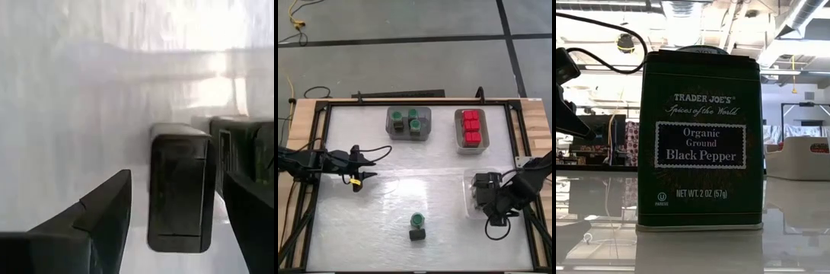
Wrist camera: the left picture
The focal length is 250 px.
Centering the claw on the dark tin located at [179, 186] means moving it 1 mm to the right and 4 mm down.
